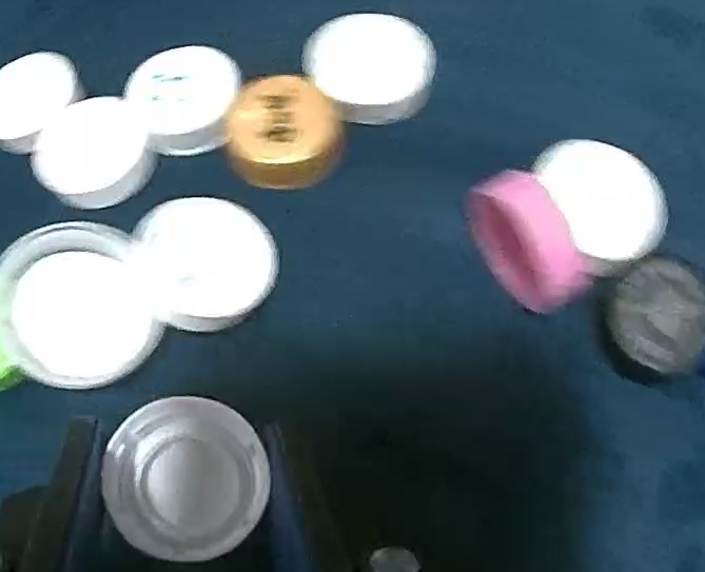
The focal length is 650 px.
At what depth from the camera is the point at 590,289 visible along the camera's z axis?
15.2 centimetres

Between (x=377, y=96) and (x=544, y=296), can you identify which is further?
(x=377, y=96)

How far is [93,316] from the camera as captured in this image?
0.144 metres

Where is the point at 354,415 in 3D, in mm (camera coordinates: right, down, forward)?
(1, 29, 145)

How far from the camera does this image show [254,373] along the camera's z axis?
0.487 feet

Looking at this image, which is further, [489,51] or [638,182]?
[489,51]

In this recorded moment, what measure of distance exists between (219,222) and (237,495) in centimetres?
6.6

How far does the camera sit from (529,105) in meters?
0.170

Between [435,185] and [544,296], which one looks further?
[435,185]

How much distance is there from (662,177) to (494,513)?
9.7 centimetres

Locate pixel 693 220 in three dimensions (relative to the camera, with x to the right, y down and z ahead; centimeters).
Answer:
(9.3, -1.7, 15.6)

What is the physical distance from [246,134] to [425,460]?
90 mm

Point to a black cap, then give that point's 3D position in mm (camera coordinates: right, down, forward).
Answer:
(658, 313), at (71, 6, 138)

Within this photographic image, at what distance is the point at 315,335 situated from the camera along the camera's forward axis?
0.496ft

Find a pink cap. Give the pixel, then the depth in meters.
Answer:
(519, 239), 0.139 meters

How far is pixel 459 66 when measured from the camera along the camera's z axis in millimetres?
175

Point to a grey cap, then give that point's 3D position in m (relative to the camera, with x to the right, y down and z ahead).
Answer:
(187, 476), at (-0.029, 0.034, 0.110)

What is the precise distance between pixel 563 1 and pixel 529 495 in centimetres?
14.2

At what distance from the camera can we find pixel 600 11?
0.591 feet

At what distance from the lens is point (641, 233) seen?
142mm
